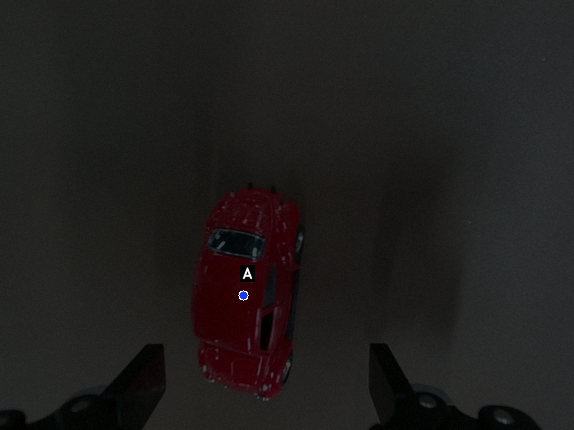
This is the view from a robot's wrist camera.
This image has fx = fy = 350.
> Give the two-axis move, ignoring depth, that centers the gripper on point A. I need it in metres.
0.008 meters left; 0.035 meters up
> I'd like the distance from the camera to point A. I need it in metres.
0.136 meters
